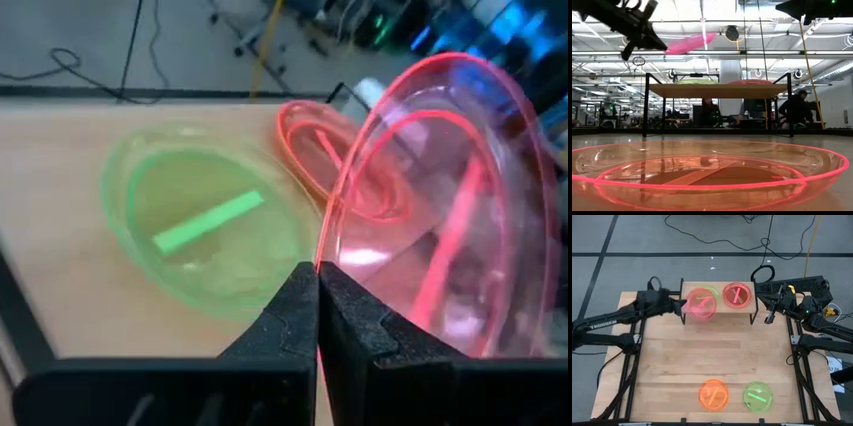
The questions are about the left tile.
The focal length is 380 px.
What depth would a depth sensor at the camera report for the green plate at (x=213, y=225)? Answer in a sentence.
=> The depth is 246 mm.
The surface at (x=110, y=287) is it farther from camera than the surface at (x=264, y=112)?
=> no
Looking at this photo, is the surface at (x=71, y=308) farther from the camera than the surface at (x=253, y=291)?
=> no
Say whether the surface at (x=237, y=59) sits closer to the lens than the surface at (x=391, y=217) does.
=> no
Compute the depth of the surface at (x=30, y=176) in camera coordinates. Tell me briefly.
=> 201 mm.
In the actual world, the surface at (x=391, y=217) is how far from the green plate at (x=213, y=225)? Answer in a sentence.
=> My estimate is 123 mm.
